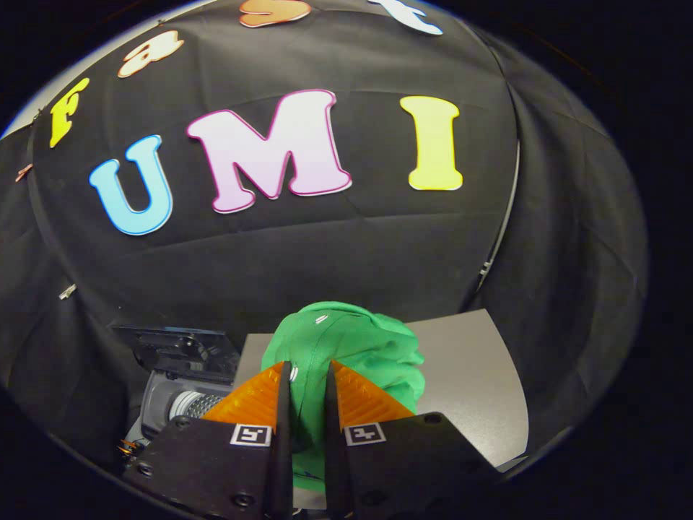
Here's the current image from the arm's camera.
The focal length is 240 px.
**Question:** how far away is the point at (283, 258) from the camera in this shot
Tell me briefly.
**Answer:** 64.1 cm.

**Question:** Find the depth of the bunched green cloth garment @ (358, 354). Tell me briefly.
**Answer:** Looks like 13.4 cm.

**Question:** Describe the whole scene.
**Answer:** A gripper with two orange fingers is at a bunched green cloth, which lies over a flat grey surface. Behind it hangs a black fabric backdrop decorated with colourful cut-out letters. An open case-like object with a dark lid sits to the left of the cloth.

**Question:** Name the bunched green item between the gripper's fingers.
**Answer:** A piece of green cloth

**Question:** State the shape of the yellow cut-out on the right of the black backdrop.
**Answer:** It is shaped like a capital letter I.

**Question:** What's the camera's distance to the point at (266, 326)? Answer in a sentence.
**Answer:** The point at (266, 326) sits about 80.1 cm away.

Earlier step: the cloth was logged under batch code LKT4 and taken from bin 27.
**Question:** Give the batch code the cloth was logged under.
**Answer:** LKT4

